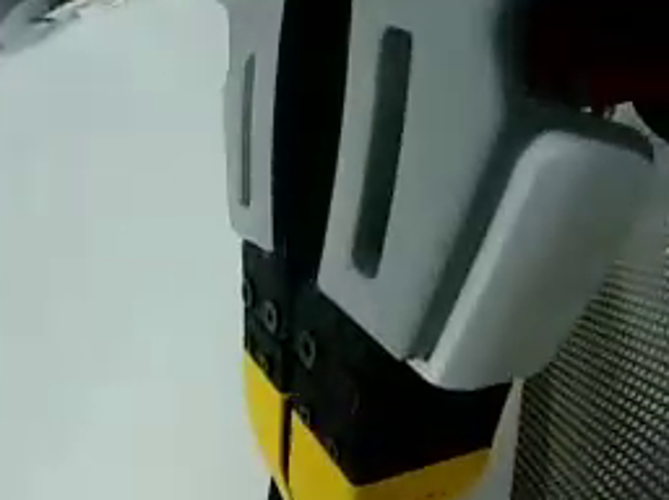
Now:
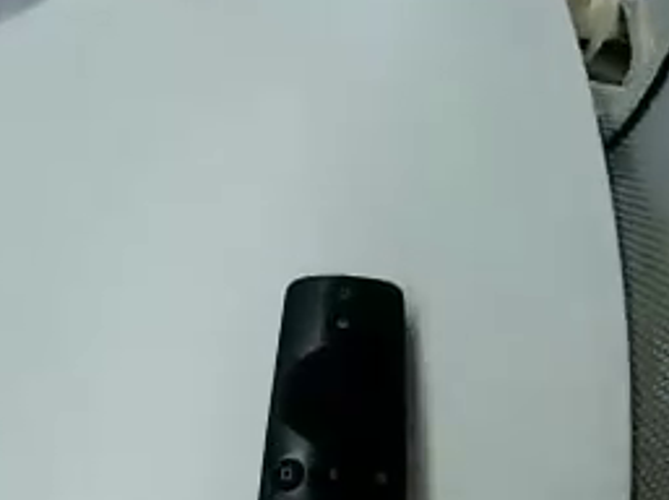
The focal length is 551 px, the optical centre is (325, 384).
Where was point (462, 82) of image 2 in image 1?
hidden
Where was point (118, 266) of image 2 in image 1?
[48, 273]
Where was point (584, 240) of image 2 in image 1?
hidden
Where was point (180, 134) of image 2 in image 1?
[131, 165]
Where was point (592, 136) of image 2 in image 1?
hidden
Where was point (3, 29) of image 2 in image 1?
[13, 62]
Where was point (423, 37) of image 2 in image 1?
hidden
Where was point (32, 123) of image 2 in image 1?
[11, 147]
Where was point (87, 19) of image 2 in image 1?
[81, 60]
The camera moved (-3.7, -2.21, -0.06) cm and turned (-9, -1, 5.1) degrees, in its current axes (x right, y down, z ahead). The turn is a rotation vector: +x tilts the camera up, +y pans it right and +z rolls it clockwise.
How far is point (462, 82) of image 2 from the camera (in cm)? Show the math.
In image 1: hidden, so can't triangulate
Estimated depth ≈ 23.4 cm
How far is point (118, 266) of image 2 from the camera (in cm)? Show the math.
In image 1: (48, 273)
Lens distortion: too large to triangulate
Estimated depth ≈ 20.0 cm
